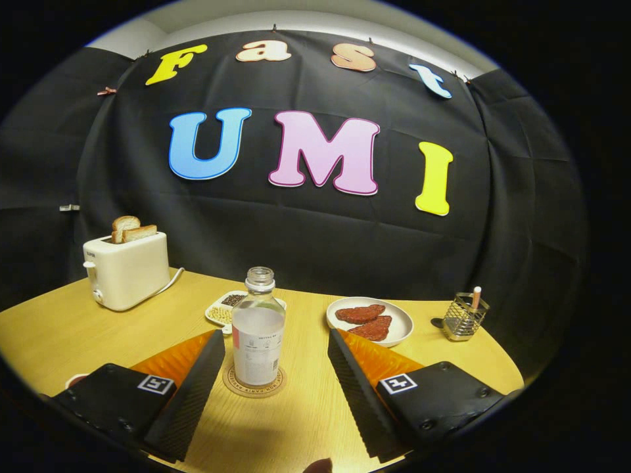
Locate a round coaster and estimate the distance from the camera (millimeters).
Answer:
[256, 391], 187 millimeters

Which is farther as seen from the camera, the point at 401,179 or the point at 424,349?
the point at 401,179

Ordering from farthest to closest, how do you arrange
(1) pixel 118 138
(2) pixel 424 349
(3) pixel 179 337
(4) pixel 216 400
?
(1) pixel 118 138 → (2) pixel 424 349 → (3) pixel 179 337 → (4) pixel 216 400

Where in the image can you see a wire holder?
(465, 316)

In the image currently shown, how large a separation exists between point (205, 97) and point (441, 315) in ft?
3.747

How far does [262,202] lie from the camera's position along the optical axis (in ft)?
2.143

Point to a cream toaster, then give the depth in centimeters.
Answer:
(127, 269), 30.8 centimeters

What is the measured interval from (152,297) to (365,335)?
0.476 metres

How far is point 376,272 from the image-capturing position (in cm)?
70.2

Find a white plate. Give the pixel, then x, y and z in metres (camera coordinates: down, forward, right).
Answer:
[397,335], at (0.219, 0.365, 0.173)

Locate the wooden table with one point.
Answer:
[71, 335]

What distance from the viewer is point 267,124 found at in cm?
61.3

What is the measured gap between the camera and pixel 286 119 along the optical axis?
24.06 inches

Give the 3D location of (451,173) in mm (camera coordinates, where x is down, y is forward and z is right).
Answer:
(-271, 658, 519)

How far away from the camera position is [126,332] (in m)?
0.231

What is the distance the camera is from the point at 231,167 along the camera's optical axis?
0.631 m

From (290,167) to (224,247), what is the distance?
14.72 inches

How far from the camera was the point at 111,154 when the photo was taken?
582mm

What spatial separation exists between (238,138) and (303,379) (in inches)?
29.53

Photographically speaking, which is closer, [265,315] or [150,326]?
[265,315]

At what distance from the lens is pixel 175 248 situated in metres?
0.665

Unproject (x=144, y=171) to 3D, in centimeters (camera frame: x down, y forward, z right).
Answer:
(-31.1, 61.2, -65.0)
